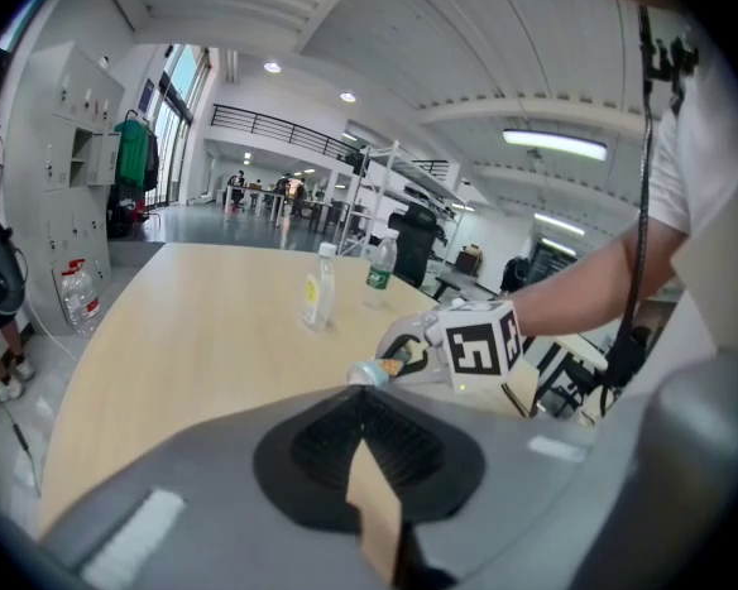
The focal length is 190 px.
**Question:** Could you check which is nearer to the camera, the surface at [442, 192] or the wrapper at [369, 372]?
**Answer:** wrapper at [369, 372]

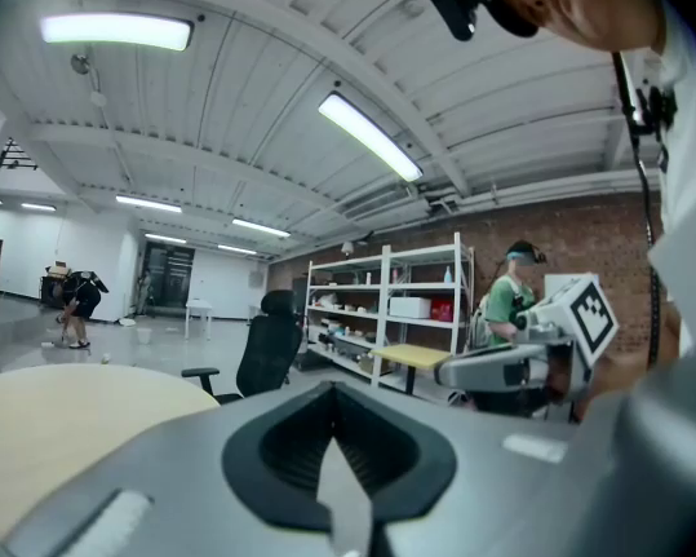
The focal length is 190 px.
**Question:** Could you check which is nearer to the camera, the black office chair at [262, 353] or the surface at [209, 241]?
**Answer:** black office chair at [262, 353]

